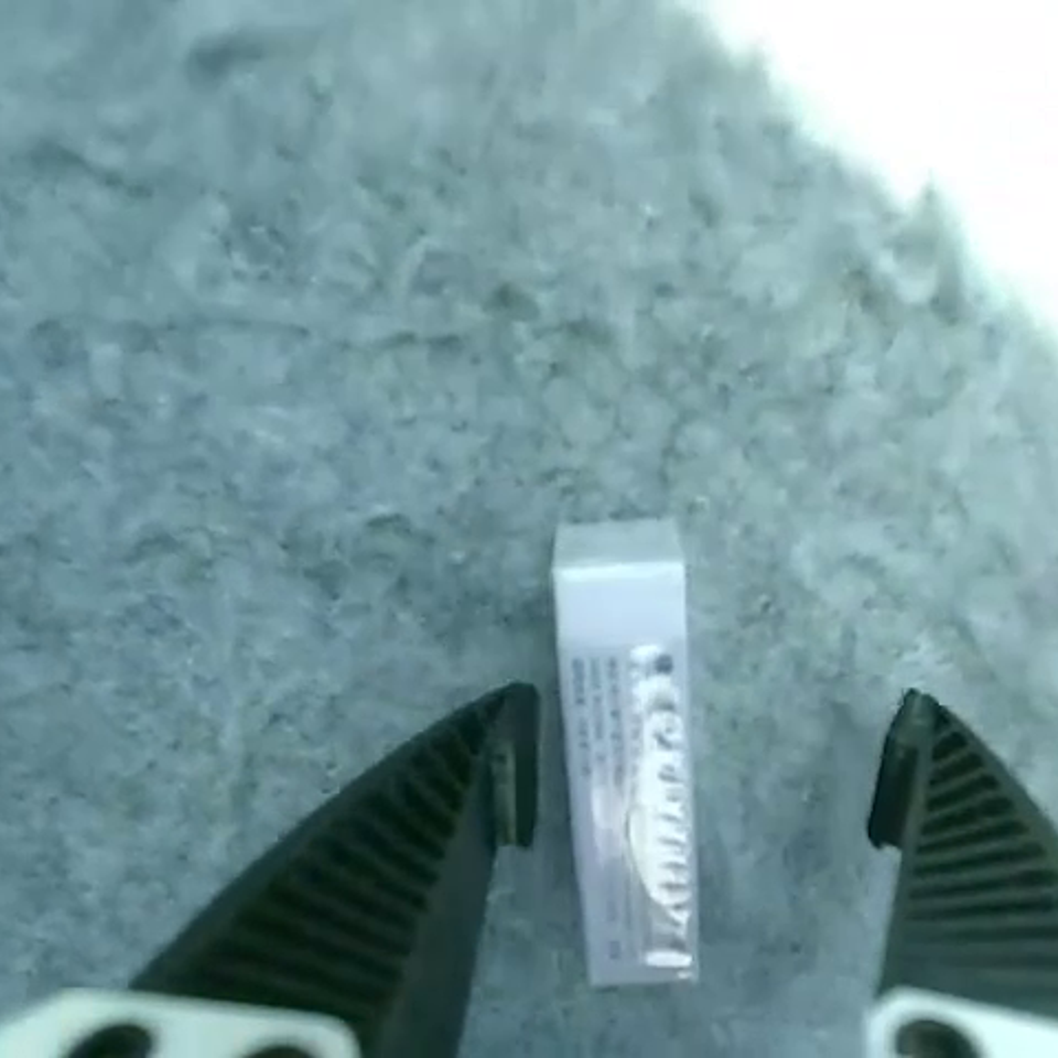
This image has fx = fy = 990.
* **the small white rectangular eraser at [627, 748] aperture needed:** 0.015m
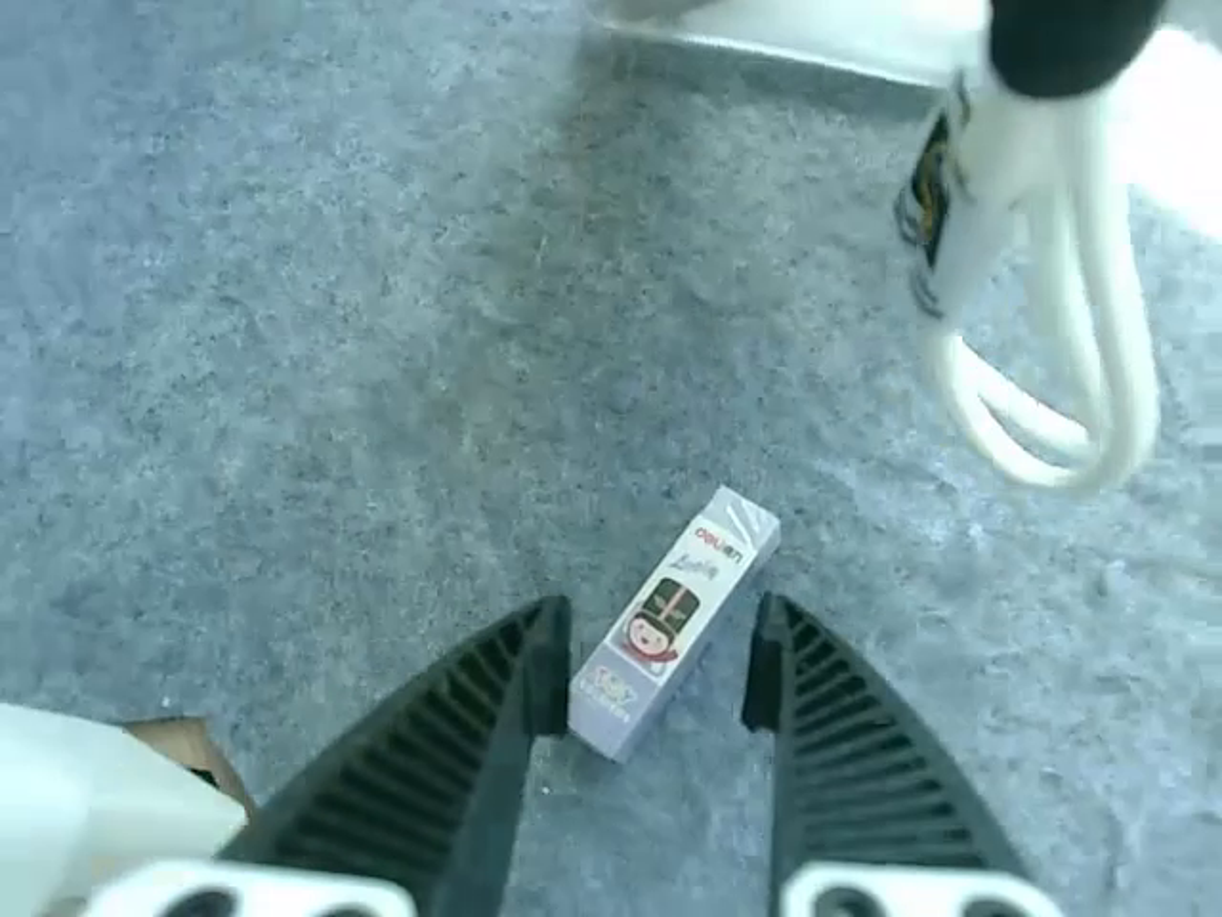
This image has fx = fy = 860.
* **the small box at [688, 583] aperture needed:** 0.017m
